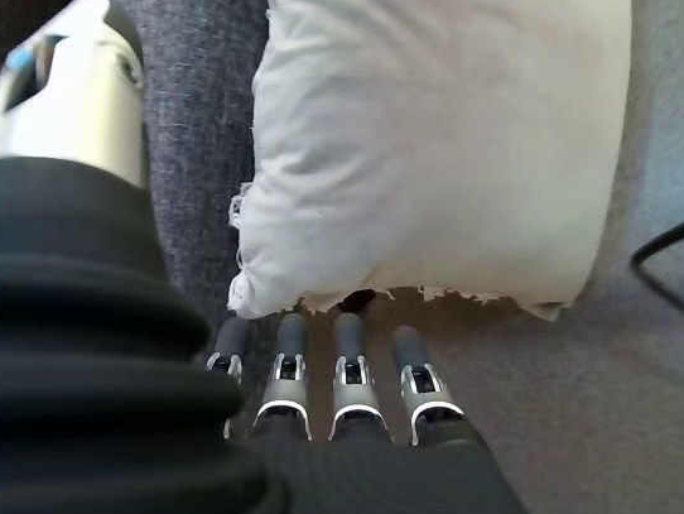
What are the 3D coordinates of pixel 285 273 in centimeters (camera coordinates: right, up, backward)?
(-4.1, -1.2, -28.1)

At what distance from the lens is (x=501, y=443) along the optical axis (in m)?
0.48

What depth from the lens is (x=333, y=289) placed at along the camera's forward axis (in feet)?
0.99

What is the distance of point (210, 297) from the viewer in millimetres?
317

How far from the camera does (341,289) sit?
30.5cm

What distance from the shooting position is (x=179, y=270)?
303 millimetres

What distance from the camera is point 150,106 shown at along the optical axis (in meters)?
0.29

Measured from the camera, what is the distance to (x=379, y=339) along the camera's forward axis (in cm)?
59.2

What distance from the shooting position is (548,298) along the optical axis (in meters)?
0.42
